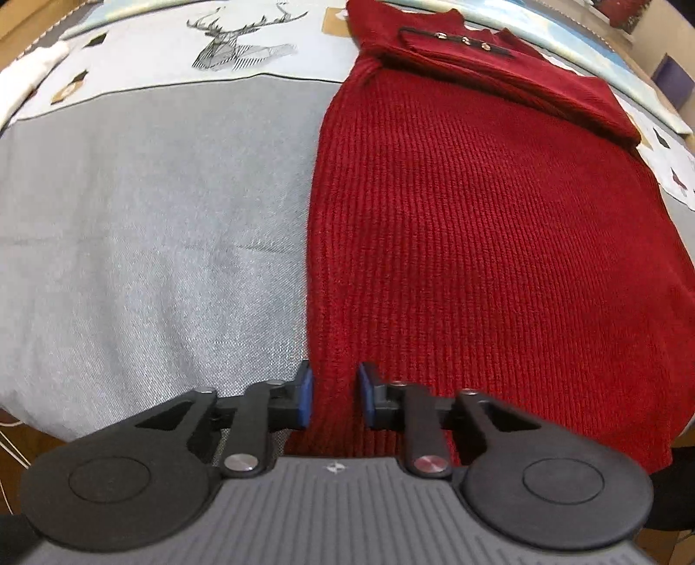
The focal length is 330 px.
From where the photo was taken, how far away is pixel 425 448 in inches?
2.59

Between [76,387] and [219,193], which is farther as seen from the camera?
[219,193]

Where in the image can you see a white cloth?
[26, 78]

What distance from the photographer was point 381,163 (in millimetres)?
218

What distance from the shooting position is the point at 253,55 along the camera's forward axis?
11.24 inches

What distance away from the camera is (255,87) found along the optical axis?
0.856ft

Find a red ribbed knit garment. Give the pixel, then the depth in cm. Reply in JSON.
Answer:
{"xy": [486, 226], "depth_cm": 20.5}

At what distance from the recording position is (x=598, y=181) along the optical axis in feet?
0.83

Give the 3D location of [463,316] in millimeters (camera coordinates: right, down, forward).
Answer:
(71, 15, 174)

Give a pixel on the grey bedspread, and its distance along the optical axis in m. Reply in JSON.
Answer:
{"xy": [143, 226], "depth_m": 0.195}

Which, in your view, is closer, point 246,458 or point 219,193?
point 246,458

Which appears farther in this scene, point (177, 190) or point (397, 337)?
point (177, 190)

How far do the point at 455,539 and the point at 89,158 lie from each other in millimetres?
348

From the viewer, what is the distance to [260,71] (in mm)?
273

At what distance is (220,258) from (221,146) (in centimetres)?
10.4

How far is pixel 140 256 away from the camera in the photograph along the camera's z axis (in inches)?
7.34

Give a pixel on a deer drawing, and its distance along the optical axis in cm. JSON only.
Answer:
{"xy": [236, 37], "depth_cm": 30.5}

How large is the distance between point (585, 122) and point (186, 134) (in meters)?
0.47

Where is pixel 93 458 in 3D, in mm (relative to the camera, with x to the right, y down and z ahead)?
(-55, 38, 49)

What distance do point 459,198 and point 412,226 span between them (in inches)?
1.94

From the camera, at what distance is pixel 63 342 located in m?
0.16
